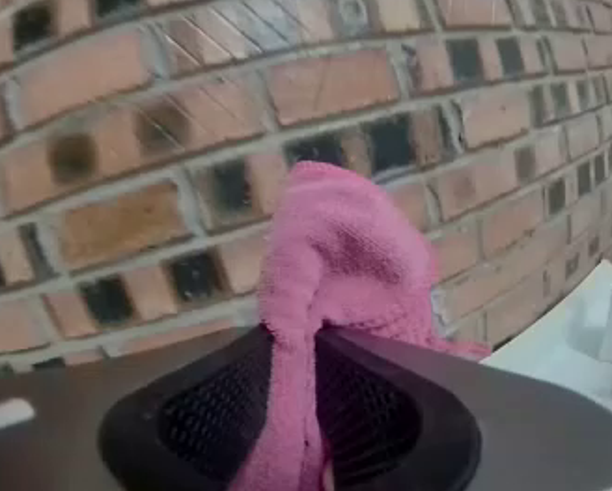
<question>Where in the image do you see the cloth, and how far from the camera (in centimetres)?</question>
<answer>346,254, 10.6 centimeters</answer>
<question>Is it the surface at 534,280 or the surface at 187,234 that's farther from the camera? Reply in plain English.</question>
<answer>It's the surface at 534,280.</answer>
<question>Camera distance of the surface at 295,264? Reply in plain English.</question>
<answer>The camera is 10.4 centimeters from the surface at 295,264.</answer>
